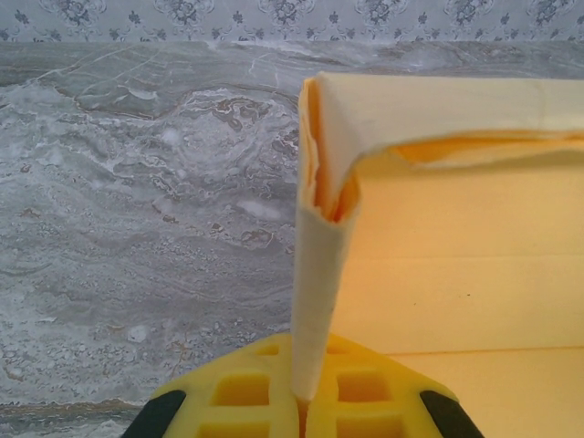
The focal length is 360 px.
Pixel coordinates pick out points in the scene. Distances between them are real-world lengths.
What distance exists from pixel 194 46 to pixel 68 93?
14.3cm

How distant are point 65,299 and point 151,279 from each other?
5.0 centimetres

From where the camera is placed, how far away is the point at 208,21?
16.34 inches

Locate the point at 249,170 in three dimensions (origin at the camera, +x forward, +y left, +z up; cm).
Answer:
(29.0, 3.8, 4.0)

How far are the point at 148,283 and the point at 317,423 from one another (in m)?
0.20

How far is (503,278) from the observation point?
0.379 feet

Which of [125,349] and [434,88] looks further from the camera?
[125,349]

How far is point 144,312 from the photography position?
8.38 inches

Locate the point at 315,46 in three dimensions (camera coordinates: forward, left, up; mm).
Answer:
(418, -22, 203)

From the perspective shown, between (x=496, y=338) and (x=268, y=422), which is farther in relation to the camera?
(x=496, y=338)

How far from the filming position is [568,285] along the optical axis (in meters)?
0.12

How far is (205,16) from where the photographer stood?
0.41m

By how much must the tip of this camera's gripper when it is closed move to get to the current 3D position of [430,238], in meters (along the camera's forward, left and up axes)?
(0.012, -0.038, 0.029)

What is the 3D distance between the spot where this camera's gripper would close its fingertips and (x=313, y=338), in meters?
0.04

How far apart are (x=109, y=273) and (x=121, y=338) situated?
46 mm

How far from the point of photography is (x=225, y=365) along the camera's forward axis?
72 millimetres

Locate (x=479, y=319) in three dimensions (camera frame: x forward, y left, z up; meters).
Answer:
(0.126, -0.065, -0.035)

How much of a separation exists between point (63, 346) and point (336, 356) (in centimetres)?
19.0

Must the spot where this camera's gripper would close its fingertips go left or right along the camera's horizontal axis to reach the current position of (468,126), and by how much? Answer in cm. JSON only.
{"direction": "right", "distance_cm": 2.4}

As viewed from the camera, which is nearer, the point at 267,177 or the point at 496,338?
the point at 496,338

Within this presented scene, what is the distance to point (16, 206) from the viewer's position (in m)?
0.25

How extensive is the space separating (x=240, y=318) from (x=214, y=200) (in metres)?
0.10

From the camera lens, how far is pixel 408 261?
0.358 feet

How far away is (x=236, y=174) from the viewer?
0.937 ft

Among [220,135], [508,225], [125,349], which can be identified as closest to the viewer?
[508,225]

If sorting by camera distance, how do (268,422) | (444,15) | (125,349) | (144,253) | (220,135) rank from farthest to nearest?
(444,15) → (220,135) → (144,253) → (125,349) → (268,422)

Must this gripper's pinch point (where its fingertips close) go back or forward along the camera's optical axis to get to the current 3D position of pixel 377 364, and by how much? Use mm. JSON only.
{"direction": "back", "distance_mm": 21}
